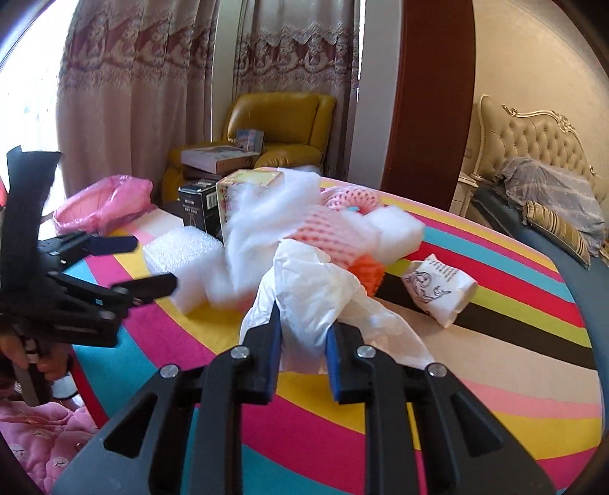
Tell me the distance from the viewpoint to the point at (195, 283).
~182 millimetres
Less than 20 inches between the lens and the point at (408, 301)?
yes
